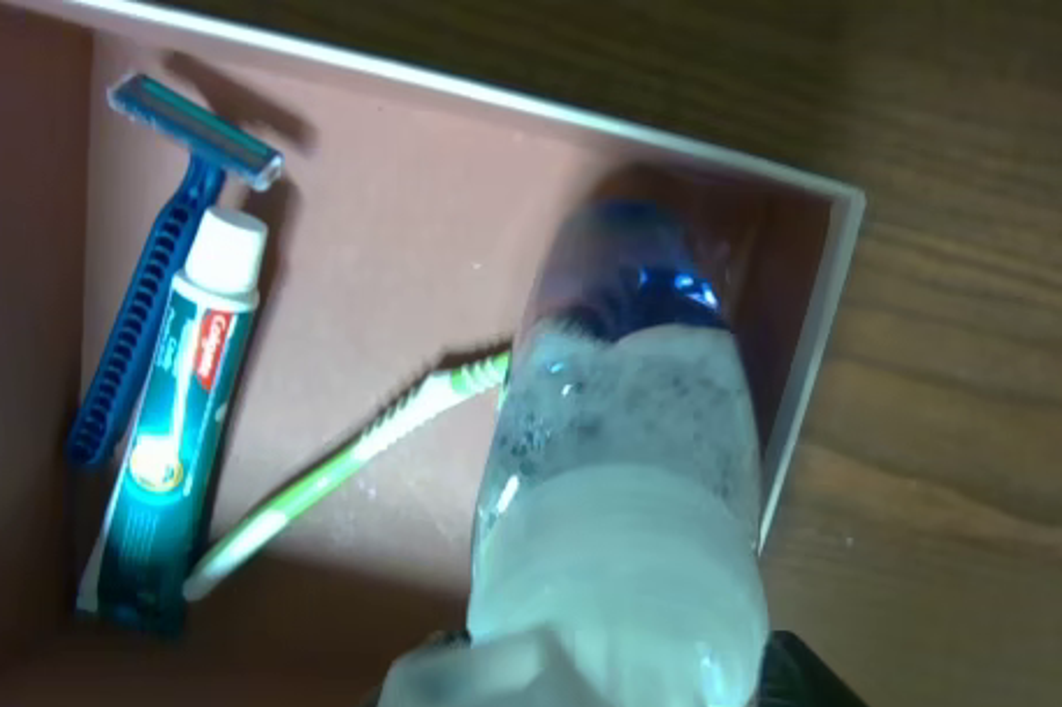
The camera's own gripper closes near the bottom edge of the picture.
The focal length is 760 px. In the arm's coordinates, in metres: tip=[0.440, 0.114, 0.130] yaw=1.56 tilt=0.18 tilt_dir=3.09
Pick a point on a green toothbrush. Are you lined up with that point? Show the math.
Green toothbrush: pixel (457, 383)
Spot straight below the gripper: (612, 416)
Offset right in the image ≈ -0.045 m
Offset up in the image ≈ 0.011 m
Image right, in the arm's axes = (cos(yaw), sin(yaw)) = (cos(1.56), sin(1.56)) = (0.011, 1.000)
Image up, in the arm's axes = (-sin(yaw), cos(yaw)) = (-1.000, 0.011)
Move = offset right * image right + offset up * image up = -0.045 * (0.011, 1.000) + 0.011 * (-1.000, 0.011) = (-0.011, -0.045) m
Target = tip + move = (0.440, 0.114) + (-0.011, -0.045) = (0.429, 0.069) m
Distance to move = sqrt((-0.011)^2 + (-0.045)^2) = 0.046 m
Lined up (within 0.02 m)? 0.046 >= 0.02, so no
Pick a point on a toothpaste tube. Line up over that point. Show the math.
Toothpaste tube: pixel (142, 555)
Spot straight below the gripper: (612, 416)
Offset right in the image ≈ -0.144 m
Offset up in the image ≈ -0.042 m
Image right, in the arm's axes = (cos(yaw), sin(yaw)) = (cos(1.56), sin(1.56)) = (0.011, 1.000)
Image up, in the arm's axes = (-sin(yaw), cos(yaw)) = (-1.000, 0.011)
Move = offset right * image right + offset up * image up = -0.144 * (0.011, 1.000) + (-0.042) * (-1.000, 0.011) = (0.040, -0.144) m
Target = tip + move = (0.440, 0.114) + (0.040, -0.144) = (0.480, -0.030) m
Distance to move = sqrt(0.040^2 + (-0.144)^2) = 0.149 m
Lined up already (within 0.02 m)? 0.149 >= 0.02, so no
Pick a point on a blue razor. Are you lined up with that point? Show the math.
Blue razor: pixel (226, 149)
Spot straight below the gripper: (612, 416)
Offset right in the image ≈ -0.098 m
Offset up in the image ≈ 0.076 m
Image right, in the arm's axes = (cos(yaw), sin(yaw)) = (cos(1.56), sin(1.56)) = (0.011, 1.000)
Image up, in the arm's axes = (-sin(yaw), cos(yaw)) = (-1.000, 0.011)
Move = offset right * image right + offset up * image up = -0.098 * (0.011, 1.000) + 0.076 * (-1.000, 0.011) = (-0.077, -0.097) m
Target = tip + move = (0.440, 0.114) + (-0.077, -0.097) = (0.363, 0.017) m
Distance to move = sqrt((-0.077)^2 + (-0.097)^2) = 0.124 m
Lined up (within 0.02 m)? 0.124 >= 0.02, so no
